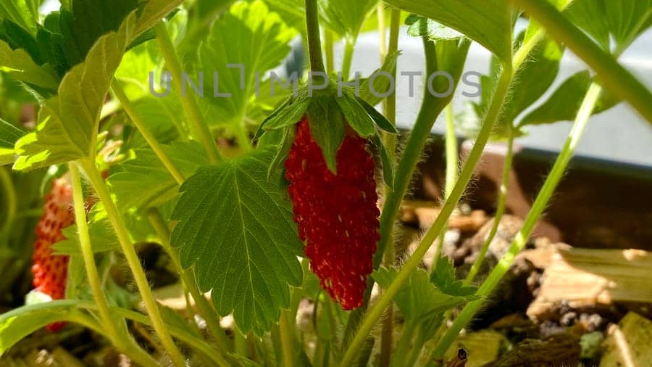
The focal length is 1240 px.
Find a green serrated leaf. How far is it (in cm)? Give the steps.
Location: (240, 241)
Edges: (219, 165), (266, 331)
Size in the image = √((266 − 219)² + (331 − 165)²) = 173 px
Real size ≈ 2.2 cm
Depth = focal length × real size / size in the image = 1240 × 2.2 / 173 = 15.8 cm
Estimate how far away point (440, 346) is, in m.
0.179
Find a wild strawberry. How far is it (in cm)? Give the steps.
Location: (336, 212)
Edges: (306, 119), (350, 310)
Size in the image = √((350 − 306)² + (310 − 119)²) = 196 px
Real size ≈ 2.4 cm
Depth = focal length × real size / size in the image = 1240 × 2.4 / 196 = 15.2 cm
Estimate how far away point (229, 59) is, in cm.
19.0
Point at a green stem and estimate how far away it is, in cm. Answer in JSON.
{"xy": [426, 237], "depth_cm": 15.7}
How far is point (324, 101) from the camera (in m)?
0.150
